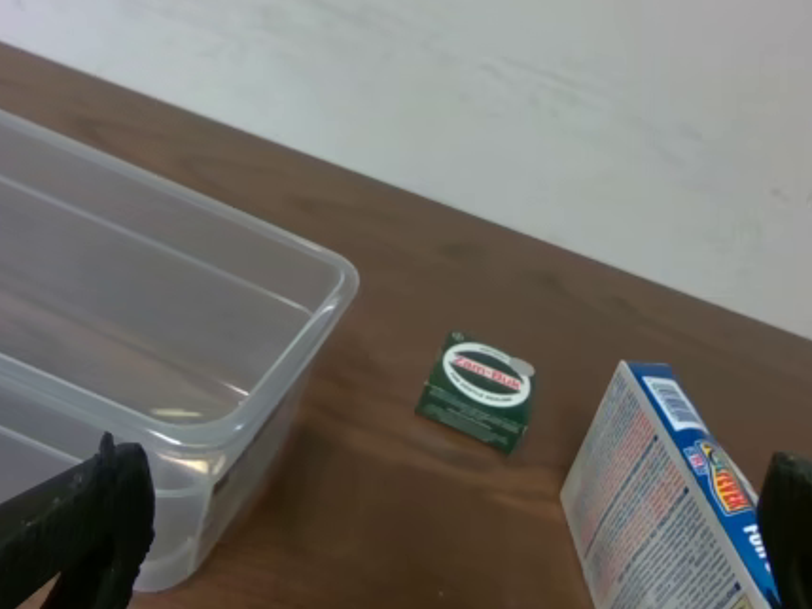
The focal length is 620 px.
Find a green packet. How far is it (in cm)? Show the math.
Location: (474, 400)
Endpoints: (432, 370), (528, 413)
Apparent size = sqrt((528 - 432)**2 + (413 - 370)**2) = 105 px
Physical size ~ 6.1 cm
Distance = focal length * physical size / apparent size = 620 * 6.1 / 105 = 36.0 cm
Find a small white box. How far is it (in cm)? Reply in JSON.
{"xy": [655, 492], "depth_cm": 25.5}
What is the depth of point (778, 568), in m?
0.091
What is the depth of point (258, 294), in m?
0.298
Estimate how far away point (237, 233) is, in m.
0.285
